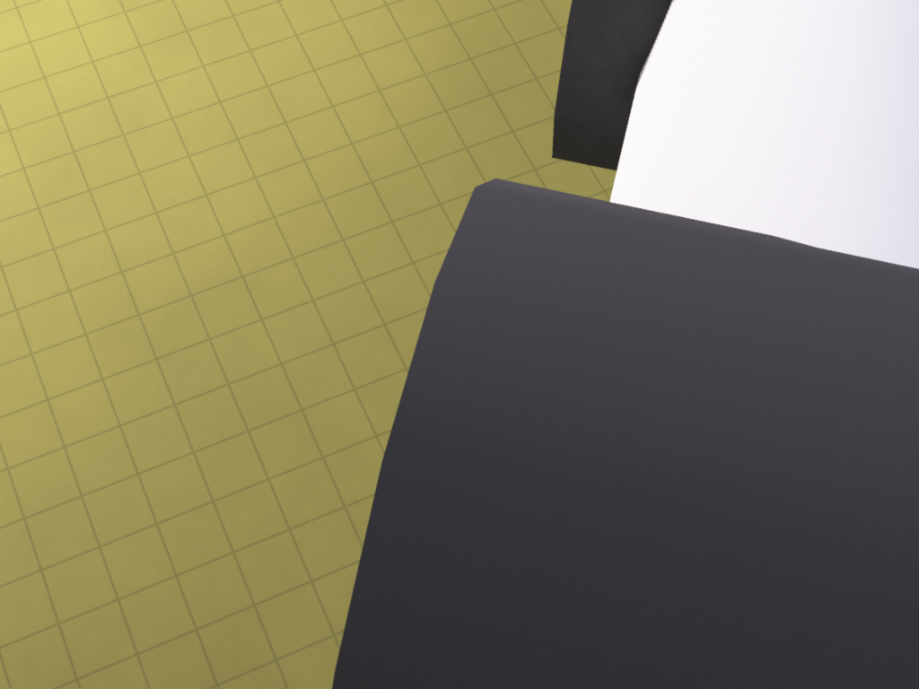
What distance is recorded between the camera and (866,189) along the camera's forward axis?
0.22 metres

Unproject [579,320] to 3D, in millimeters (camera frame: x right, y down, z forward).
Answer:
(14, -3, 171)

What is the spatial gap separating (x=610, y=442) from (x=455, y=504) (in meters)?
0.02

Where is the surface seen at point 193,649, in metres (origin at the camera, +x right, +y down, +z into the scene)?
(-0.084, 0.097, 0.450)

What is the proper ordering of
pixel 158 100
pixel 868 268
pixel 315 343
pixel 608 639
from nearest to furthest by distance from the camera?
pixel 608 639 → pixel 868 268 → pixel 315 343 → pixel 158 100

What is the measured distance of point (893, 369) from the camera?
0.17 meters

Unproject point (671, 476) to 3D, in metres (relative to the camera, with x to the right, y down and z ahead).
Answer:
(0.024, 0.015, 0.162)

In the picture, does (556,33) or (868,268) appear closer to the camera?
(868,268)

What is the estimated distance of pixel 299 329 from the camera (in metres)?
0.51

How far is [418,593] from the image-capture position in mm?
161

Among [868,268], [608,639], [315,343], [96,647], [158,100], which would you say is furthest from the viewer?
[158,100]

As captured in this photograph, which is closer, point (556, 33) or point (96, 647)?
point (96, 647)

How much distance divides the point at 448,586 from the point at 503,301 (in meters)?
0.04

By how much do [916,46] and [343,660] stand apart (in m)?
0.15

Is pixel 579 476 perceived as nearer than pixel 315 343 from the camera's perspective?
Yes

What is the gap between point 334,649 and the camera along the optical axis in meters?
0.45

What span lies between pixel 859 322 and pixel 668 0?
0.468 feet

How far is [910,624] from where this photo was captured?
0.511ft

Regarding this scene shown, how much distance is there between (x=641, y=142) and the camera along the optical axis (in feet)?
0.86

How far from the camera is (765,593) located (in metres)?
0.16

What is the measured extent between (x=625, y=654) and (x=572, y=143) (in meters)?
0.20

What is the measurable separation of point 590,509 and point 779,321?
36 millimetres

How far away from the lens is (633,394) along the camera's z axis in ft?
0.55
